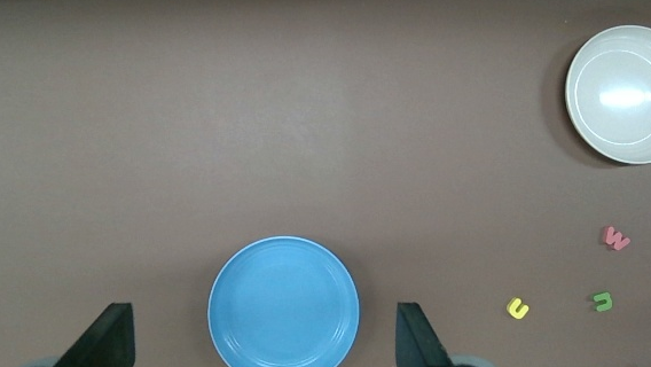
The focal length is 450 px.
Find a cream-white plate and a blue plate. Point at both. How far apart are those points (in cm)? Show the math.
Cream-white plate: pixel (613, 72), depth: about 64.2 cm
Blue plate: pixel (284, 305), depth: about 60.0 cm
Difference in the image plane: about 57.7 cm
Depth difference = 64.2 - 60.0 = 4.2 cm
Total distance = sqrt(difference in the image plane^2 + depth difference^2) = sqrt(57.7^2 + 4.2^2) = 57.9 cm
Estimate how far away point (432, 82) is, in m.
0.631
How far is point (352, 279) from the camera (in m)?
0.609
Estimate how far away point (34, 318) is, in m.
0.588
